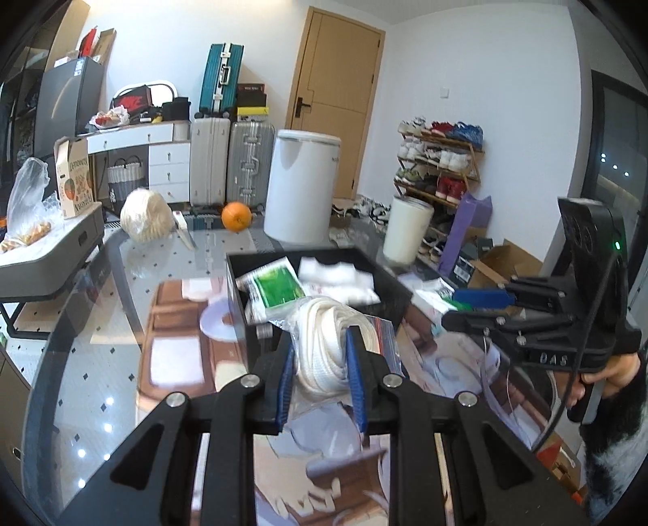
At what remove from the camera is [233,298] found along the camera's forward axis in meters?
0.229

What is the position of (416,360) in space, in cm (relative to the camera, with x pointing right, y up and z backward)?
(11.0, -10.8, -26.4)

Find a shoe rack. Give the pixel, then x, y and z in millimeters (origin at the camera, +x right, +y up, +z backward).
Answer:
(438, 162), at (784, 722, -1452)

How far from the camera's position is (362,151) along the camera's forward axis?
2546 millimetres

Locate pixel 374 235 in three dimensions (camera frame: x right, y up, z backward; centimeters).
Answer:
(13.3, 8.6, -63.2)

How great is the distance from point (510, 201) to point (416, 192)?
0.728 metres

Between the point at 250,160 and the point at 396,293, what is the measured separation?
182.5 cm

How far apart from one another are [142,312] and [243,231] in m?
0.299

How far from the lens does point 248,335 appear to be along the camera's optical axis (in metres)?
0.179

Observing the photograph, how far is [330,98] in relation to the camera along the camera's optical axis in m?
2.100

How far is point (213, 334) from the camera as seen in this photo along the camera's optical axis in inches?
9.86

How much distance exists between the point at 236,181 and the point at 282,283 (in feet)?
5.973

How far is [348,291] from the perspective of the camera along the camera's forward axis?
10.60 inches

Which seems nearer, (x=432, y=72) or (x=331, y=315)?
(x=331, y=315)

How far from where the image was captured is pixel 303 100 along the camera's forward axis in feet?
6.637

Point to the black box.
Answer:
(239, 300)

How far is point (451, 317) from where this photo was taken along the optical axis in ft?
0.552

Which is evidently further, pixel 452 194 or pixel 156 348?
pixel 452 194

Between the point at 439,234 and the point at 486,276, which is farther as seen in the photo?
the point at 439,234
